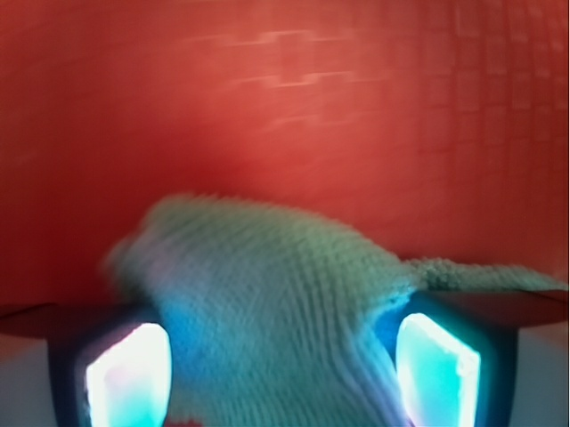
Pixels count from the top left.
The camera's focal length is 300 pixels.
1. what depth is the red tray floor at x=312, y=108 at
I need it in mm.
I'd say 82 millimeters.
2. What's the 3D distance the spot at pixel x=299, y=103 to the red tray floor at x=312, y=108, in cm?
It comes to 0.4 centimeters.
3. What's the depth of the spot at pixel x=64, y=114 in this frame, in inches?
It's 2.7 inches away.
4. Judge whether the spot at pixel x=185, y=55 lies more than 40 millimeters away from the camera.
Yes
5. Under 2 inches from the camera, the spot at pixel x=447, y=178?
No
